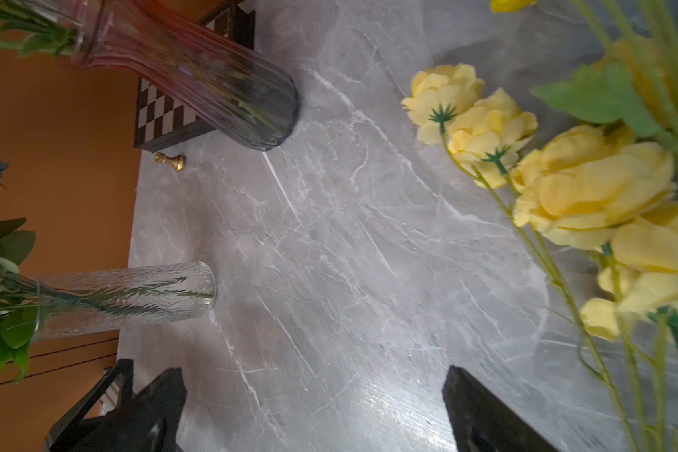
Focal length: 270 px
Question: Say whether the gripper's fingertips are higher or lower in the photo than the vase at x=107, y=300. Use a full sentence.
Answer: In the photo, the gripper's fingertips appear lower than the vase at x=107, y=300.

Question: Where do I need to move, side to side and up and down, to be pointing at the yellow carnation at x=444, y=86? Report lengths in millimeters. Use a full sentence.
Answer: The horizontal and vertical correction to target the yellow carnation at x=444, y=86 is 100 mm right and 86 mm up.

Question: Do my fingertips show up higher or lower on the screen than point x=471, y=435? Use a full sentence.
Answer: The fingertips are higher in the frame.

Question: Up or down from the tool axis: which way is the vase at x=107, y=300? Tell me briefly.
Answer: It's down in the gripper's frame.

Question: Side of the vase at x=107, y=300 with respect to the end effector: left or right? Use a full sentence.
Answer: Horizontally, the vase at x=107, y=300 is offset from the gripper to the left.

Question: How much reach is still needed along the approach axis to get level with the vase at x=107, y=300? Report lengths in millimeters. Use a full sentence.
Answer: The gripper's remaining advance to be level with the vase at x=107, y=300 is 192 mm.

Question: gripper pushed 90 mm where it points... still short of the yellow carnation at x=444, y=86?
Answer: yes

